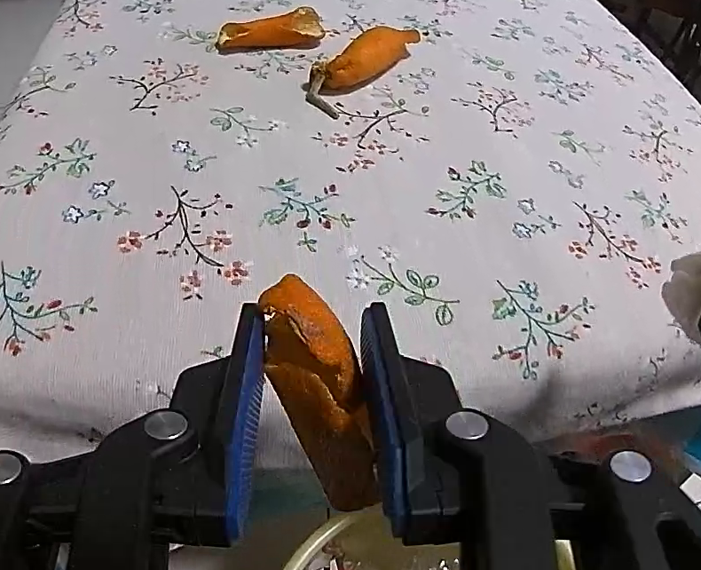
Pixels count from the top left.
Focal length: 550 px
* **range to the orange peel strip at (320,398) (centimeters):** 11.4
